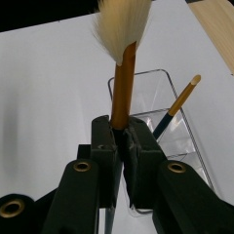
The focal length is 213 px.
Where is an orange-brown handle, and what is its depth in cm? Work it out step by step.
Pixel: (123, 92)
Opposite edges: (119, 129), (127, 47)
Apparent size = √((127 - 119)² + (129 - 47)²) = 82 px
Physical size ≈ 3.6 cm
Distance = focal length × physical size / apparent size = 213 × 3.6 / 82 = 9.4 cm
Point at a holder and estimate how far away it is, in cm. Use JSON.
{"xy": [181, 146], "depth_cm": 20.3}
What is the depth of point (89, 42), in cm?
38.1
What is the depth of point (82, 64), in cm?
36.0
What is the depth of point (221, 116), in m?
0.30
